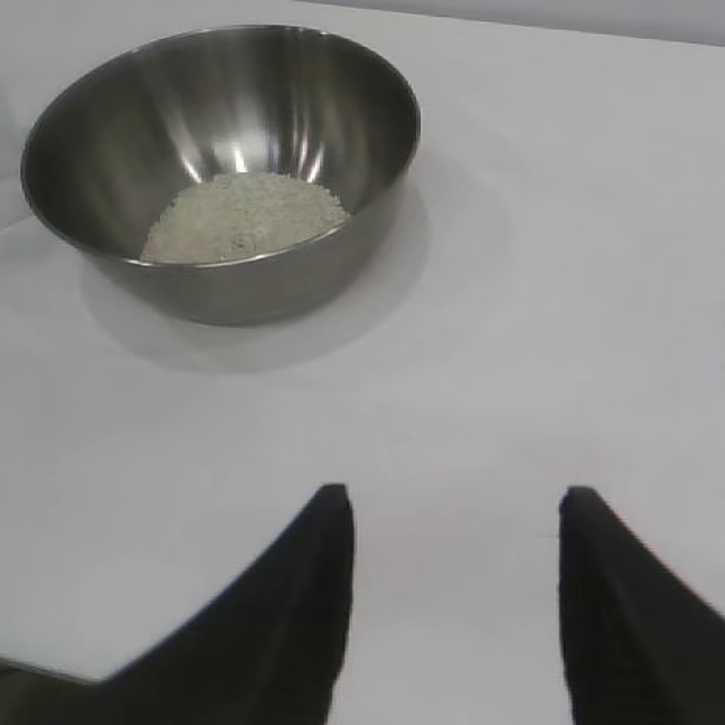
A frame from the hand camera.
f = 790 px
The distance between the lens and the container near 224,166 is forty-seven centimetres.
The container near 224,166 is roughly eighteen centimetres across.
